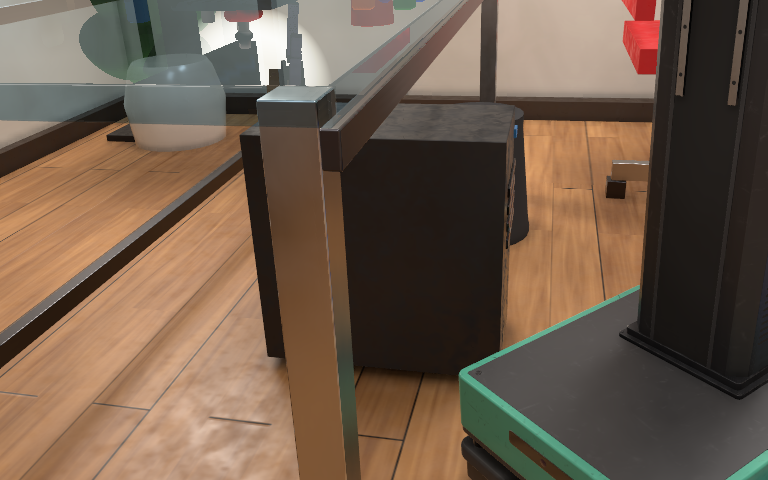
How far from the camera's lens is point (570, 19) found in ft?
10.254

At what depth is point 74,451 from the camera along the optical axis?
1.322 m

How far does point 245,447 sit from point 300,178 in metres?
0.882

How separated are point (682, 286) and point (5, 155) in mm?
2674

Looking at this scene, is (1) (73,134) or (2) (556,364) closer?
(2) (556,364)

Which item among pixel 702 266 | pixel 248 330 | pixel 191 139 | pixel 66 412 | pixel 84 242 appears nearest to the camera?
pixel 702 266

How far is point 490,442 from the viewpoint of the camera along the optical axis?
1074mm

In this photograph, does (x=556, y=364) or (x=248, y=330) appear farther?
(x=248, y=330)

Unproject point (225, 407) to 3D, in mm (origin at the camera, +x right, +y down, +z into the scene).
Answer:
(-318, 337, 1424)

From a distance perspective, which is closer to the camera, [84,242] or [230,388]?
[230,388]

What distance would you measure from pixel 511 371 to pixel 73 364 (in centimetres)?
102.1

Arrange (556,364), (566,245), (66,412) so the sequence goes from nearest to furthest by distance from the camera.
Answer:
(556,364) < (66,412) < (566,245)

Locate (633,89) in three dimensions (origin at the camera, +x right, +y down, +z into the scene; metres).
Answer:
(1.123, -0.677, 3.189)

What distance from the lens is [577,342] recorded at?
1.147 meters

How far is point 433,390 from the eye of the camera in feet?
4.751

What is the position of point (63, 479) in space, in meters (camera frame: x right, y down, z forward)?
(-0.568, 0.424, 1.256)

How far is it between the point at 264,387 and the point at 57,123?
88.72 inches

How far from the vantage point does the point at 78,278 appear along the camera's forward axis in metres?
1.484

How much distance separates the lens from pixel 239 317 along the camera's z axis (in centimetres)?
174.5

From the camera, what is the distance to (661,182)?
3.285 feet

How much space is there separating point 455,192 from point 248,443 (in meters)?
0.604

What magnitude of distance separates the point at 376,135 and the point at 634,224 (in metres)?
1.168

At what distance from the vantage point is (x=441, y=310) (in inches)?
55.13
